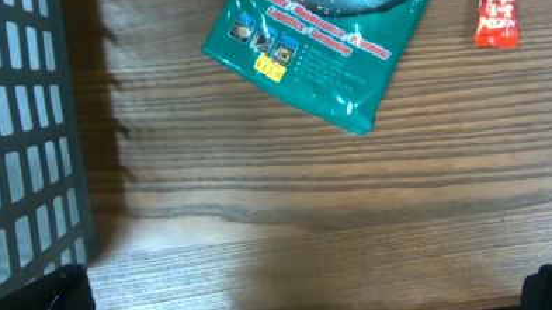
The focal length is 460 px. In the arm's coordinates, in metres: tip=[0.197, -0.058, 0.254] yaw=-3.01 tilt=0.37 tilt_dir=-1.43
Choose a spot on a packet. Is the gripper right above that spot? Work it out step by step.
Packet: at (318, 20)
Where the gripper would land: (314, 141)
Error right in the image: about 0.002 m
Error up in the image: about 0.093 m
Image right, in the arm's axes = (cos(yaw), sin(yaw)) = (cos(-3.01), sin(-3.01)) = (-0.991, -0.131)
Image up, in the arm's axes = (-sin(yaw), cos(yaw)) = (0.131, -0.991)
Move = error right * image right + error up * image up = 0.002 * (-0.991, -0.131) + 0.093 * (0.131, -0.991) = (0.010, -0.092) m
New position = tip + move = (0.197, -0.058) + (0.010, -0.092) = (0.207, -0.150) m
Length of the move = sqrt(0.010^2 + (-0.092)^2) = 0.093 m
Lined up (within 0.02 m)? 0.093 >= 0.02, so no
